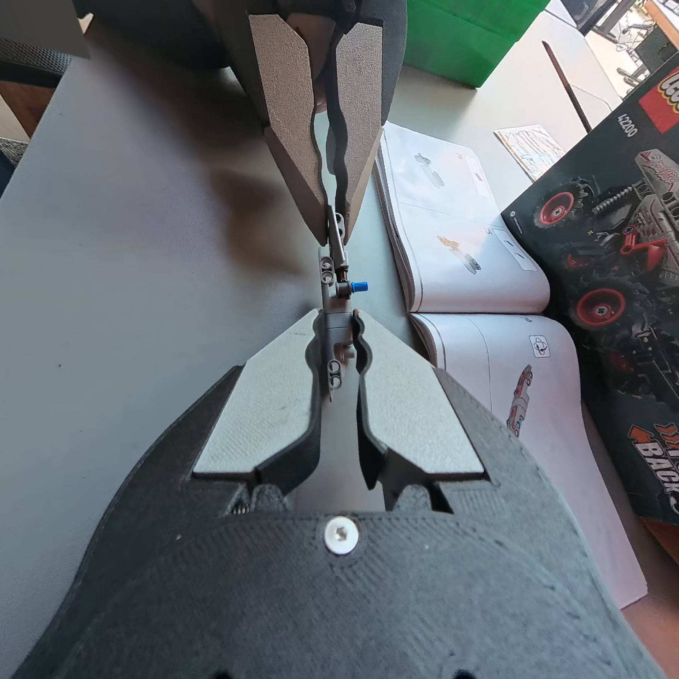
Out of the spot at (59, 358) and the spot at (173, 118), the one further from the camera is the spot at (173, 118).
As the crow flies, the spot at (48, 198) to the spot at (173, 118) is 0.098 metres.
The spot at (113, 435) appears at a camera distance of 0.124 metres.
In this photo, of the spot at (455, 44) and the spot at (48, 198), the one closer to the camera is the spot at (48, 198).
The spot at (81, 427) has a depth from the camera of 0.122 metres.
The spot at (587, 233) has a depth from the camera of 0.210 metres.
